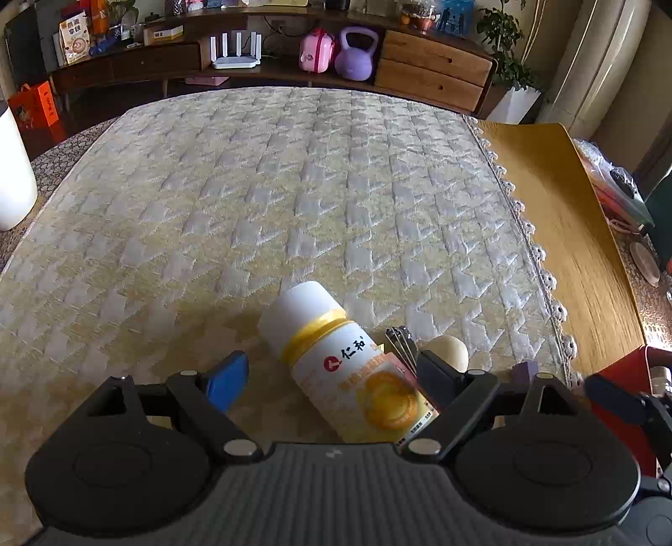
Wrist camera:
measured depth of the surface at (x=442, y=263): 24.4 centimeters
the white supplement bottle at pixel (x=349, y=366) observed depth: 14.2 centimeters
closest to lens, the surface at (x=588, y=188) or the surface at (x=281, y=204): The surface at (x=281, y=204)
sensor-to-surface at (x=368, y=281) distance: 22.5 centimeters
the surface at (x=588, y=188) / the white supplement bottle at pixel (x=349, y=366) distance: 44.8 centimeters
